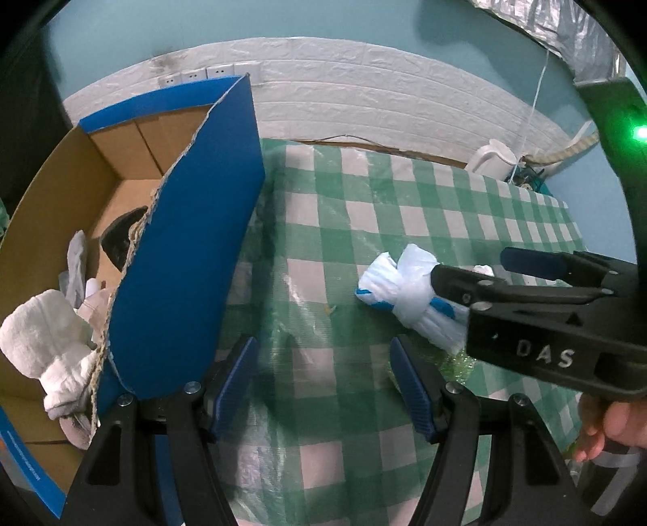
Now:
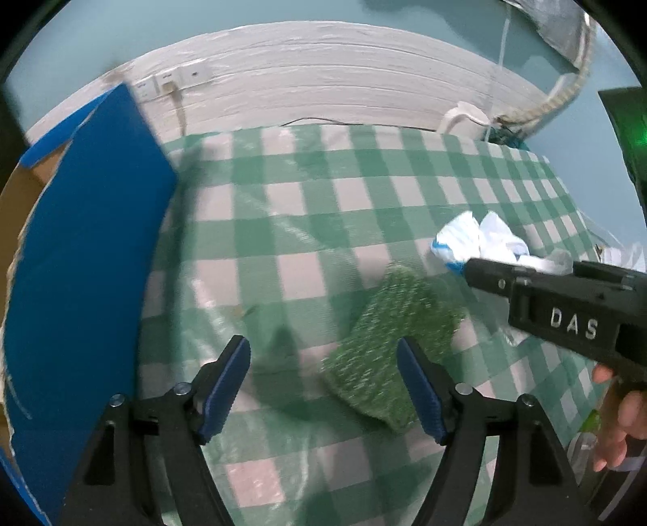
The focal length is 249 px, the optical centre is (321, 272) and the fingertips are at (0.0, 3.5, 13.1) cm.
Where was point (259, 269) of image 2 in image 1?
[342, 274]
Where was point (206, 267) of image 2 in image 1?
[296, 265]
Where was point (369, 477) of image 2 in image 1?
[413, 461]
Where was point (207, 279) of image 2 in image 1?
[297, 277]
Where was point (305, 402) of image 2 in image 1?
[374, 391]
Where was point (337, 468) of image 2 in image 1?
[391, 451]
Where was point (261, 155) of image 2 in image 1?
[340, 173]
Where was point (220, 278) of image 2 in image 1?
[309, 277]
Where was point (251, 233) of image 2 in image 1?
[335, 241]
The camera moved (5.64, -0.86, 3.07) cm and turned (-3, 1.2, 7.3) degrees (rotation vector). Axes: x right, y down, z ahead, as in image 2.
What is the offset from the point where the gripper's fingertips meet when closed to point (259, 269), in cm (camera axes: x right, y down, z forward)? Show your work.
Match in image 1: (342, 274)
Lens distortion: small
With the camera's turn undone = (342, 274) rotated by (3, -1.2, -7.3) degrees = (336, 259)
Shift in x = 336 - 259 = 77 px
Pixels from centre = 336 - 321 = 15 px
Depth = (focal length * move right - pixels from centre * move ahead) / shift = (249 * 5.64 - 15 * 3.07) / 77 = (1404.36 - 46.05) / 77 = 1358.31 / 77 = 17.6 cm
Right of the camera = (x - centre x) * depth / focal length = (259 - 321) * 17.6 / 249 = -4.4 cm
Down from the camera = (y - centre y) * depth / focal length = (269 - 272) * 17.6 / 249 = -0.2 cm
Offset = (right, down, depth) - fingertips = (-4.4, -0.2, 17.6) - (0.0, 3.5, 13.1) = (-4.4, -3.7, 4.5) cm
Is that point where the fingertips would close? no
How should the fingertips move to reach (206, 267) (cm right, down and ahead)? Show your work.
Match in image 1: (296, 265)
Lens distortion: too large to triangulate
Depth: about 16.2 cm
Right of the camera: about -8.1 cm
Down from the camera: about -0.4 cm
Offset = (right, down, depth) - fingertips = (-8.1, -0.4, 16.2) - (0.0, 3.5, 13.1) = (-8.1, -3.9, 3.1) cm
Is that point where the fingertips would close? no
